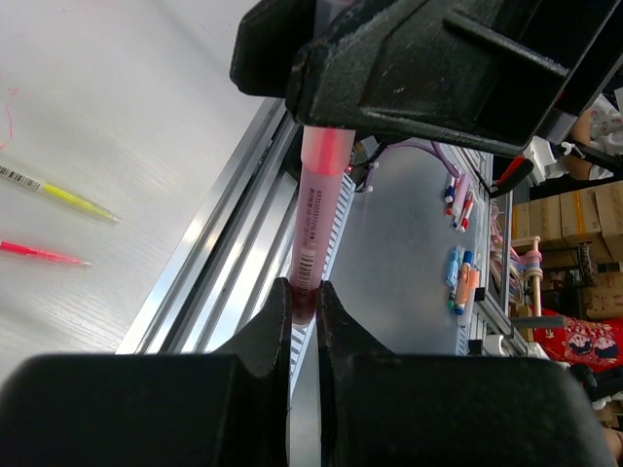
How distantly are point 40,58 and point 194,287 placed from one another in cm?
20.3

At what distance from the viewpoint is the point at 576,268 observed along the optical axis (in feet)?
10.789

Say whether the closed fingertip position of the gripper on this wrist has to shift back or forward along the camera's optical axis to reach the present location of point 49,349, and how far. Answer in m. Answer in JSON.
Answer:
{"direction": "forward", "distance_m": 0.091}

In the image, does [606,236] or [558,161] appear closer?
[558,161]

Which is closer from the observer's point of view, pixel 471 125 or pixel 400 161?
pixel 471 125

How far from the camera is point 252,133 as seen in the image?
1.344 ft

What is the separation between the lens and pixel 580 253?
10.213 ft

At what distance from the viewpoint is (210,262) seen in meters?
0.343

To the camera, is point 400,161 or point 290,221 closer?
point 290,221

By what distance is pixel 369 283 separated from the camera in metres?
0.505

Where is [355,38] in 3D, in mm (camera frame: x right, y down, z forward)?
(7, -32, 60)

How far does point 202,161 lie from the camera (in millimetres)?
354

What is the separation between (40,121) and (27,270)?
0.105m

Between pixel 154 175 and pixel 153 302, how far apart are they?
0.343 feet

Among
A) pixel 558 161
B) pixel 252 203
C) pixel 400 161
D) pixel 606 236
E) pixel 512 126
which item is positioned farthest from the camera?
pixel 606 236

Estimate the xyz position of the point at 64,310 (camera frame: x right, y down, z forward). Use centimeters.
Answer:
(-16.5, 4.9, 25.0)

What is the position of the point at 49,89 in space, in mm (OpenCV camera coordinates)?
(-190, -107, 270)

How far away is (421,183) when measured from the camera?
68.1 centimetres

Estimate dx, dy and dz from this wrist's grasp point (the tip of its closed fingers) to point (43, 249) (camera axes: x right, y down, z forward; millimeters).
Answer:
(-176, -11, 99)

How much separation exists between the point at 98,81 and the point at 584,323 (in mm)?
3636

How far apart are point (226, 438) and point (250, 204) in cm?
35.6

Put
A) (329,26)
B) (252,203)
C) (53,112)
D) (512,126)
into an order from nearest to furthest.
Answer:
(329,26) → (512,126) → (53,112) → (252,203)

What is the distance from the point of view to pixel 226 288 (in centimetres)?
34.7

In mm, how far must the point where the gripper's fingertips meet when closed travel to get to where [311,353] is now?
277

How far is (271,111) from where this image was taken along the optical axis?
0.440 m

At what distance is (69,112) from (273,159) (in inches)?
7.90

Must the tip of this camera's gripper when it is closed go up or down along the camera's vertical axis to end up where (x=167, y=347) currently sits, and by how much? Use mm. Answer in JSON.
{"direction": "down", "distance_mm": 69}
